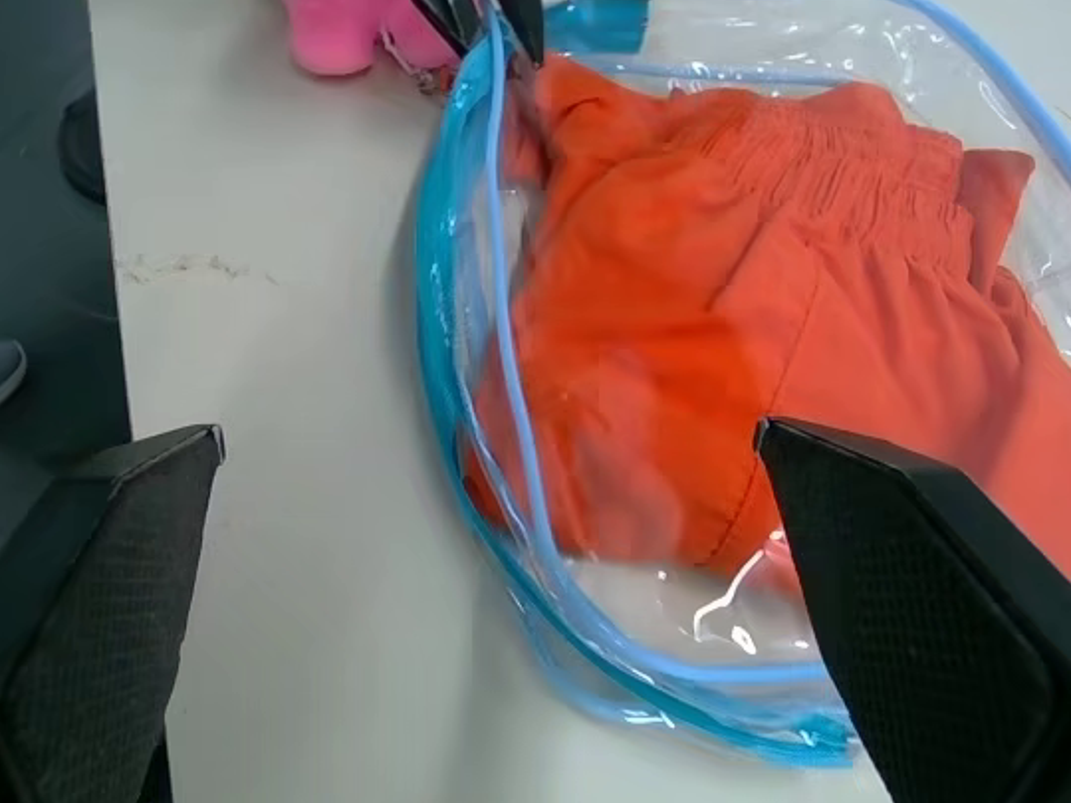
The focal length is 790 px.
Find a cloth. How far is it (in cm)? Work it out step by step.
Pixel: (730, 320)
Endpoints: (514, 305), (1057, 351)
Size in the image = sqrt((1057 - 514)**2 + (351 - 305)**2) = 545 px
Real size ~ 15.9 cm
Distance = focal length * real size / size in the image = 790 * 15.9 / 545 = 23.0 cm
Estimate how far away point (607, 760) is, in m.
0.18
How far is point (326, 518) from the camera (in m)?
0.21
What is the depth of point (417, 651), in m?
0.19
